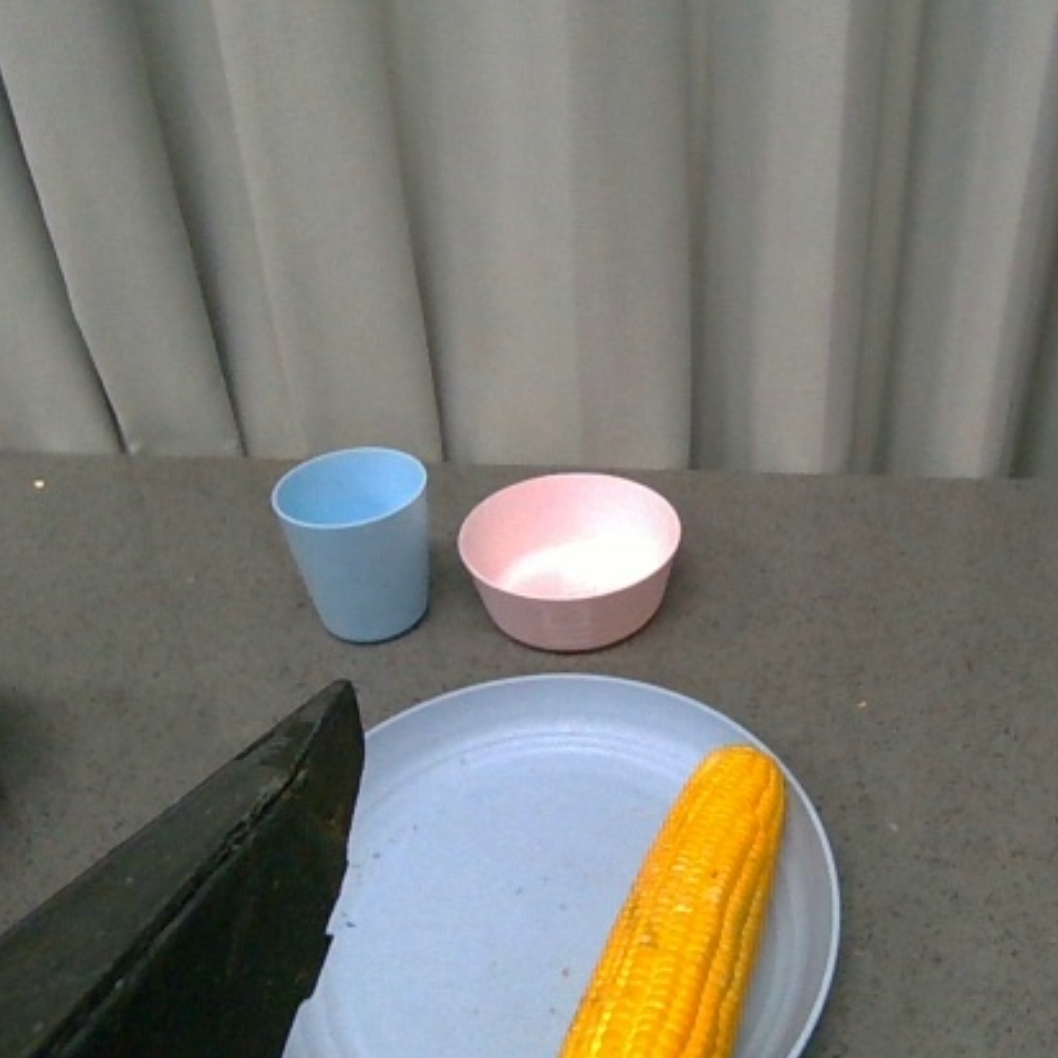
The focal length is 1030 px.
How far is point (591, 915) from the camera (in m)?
0.400
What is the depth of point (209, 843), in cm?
7.5
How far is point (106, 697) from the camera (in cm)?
51.6
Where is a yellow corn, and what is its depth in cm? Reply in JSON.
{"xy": [658, 1018], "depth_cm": 31.3}
